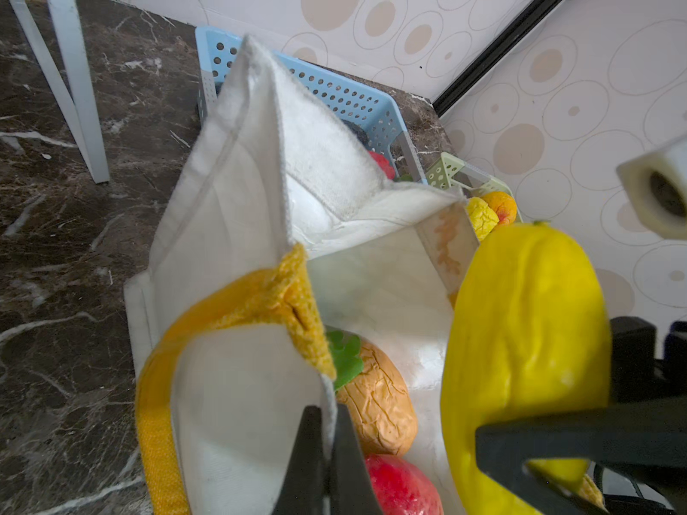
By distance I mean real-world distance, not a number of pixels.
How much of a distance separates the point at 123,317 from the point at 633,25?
0.883m

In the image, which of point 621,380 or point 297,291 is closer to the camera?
point 297,291

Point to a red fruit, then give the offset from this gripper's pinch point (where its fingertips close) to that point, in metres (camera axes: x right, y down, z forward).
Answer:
[397, 486], offset (0.041, 0.085, 0.091)

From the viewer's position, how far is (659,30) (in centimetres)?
52.8

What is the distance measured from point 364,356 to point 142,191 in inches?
10.28

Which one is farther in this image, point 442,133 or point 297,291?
point 442,133

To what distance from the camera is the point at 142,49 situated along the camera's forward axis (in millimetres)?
335

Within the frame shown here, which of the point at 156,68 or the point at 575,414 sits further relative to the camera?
the point at 156,68

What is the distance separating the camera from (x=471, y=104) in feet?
2.513

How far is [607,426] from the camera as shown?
9.2 centimetres

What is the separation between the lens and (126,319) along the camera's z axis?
23.0 centimetres

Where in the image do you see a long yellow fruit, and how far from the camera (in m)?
(526, 333), 0.109 m

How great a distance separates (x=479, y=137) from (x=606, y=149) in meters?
0.250

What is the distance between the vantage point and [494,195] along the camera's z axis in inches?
21.22

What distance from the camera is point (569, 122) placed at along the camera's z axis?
0.629 metres

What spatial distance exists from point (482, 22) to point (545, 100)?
0.675ft

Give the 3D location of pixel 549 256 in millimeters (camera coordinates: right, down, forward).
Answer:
(77, 0, 114)

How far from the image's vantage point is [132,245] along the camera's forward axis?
0.830 feet

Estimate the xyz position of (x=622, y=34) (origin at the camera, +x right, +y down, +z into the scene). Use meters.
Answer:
(0.506, -0.380, 0.559)
